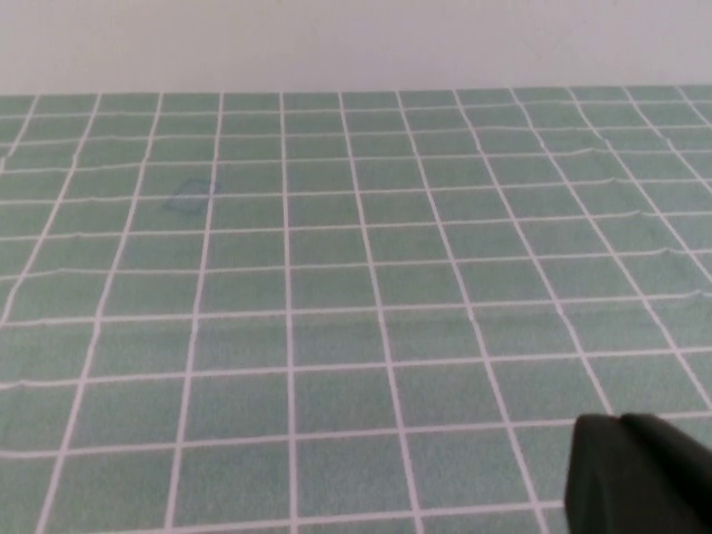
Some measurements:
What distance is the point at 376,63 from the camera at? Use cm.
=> 55.8 centimeters
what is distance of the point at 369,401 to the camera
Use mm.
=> 314 millimeters
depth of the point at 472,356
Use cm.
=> 33.9 centimeters
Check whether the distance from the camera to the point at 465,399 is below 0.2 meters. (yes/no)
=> No
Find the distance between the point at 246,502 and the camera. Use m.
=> 0.271 meters
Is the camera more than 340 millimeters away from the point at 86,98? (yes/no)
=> Yes
